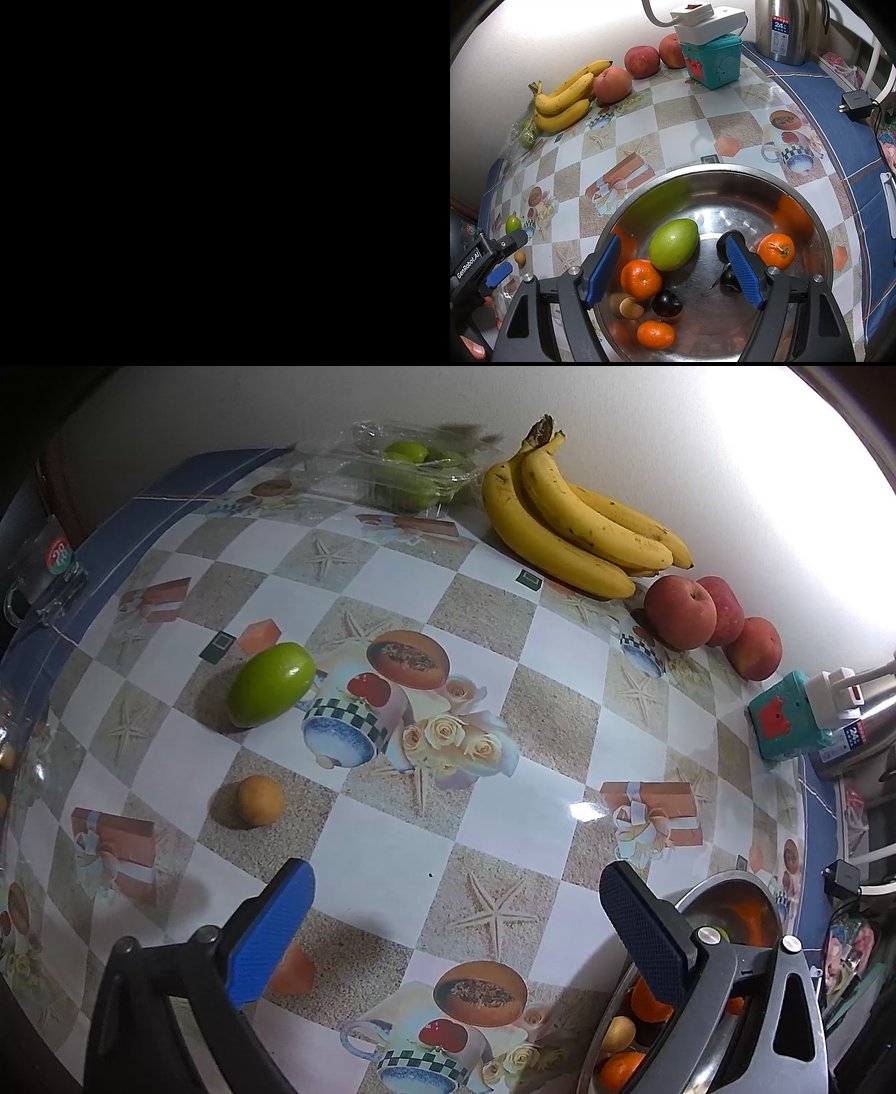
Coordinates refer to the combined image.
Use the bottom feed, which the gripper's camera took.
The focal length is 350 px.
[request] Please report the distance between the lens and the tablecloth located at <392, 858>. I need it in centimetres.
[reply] 17.2 cm
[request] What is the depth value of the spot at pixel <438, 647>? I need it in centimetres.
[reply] 21.7 cm
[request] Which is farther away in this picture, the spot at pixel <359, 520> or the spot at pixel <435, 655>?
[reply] The spot at pixel <359, 520>
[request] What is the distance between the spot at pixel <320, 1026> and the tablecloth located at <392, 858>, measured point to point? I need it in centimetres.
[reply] 10.6 cm
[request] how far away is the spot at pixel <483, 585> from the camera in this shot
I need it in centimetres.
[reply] 24.2 cm
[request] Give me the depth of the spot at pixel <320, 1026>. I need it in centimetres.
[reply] 13.1 cm
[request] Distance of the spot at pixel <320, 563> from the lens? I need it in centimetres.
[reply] 22.2 cm
